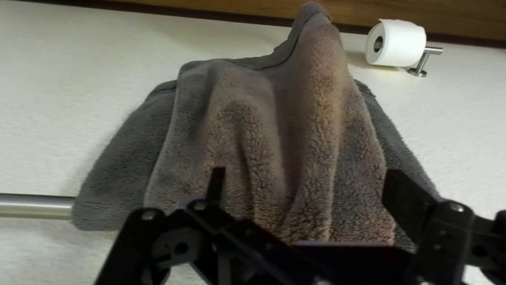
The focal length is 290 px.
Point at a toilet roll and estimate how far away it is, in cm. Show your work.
Position in the image: (399, 43)
Edge pixels: (394, 65), (397, 20)
Apparent span = √((397 - 394)² + (65 - 20)²) = 45 px
True span ≈ 12.3 cm
Distance = focal length · true span / apparent span = 290 · 12.3 / 45 = 79.3 cm
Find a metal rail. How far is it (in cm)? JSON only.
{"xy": [35, 206], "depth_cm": 24.3}
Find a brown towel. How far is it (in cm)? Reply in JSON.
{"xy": [253, 131], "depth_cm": 24.9}
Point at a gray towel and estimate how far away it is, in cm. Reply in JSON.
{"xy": [122, 170], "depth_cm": 25.5}
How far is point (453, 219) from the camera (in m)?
0.108
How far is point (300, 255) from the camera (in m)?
0.080
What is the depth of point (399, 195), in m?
0.144
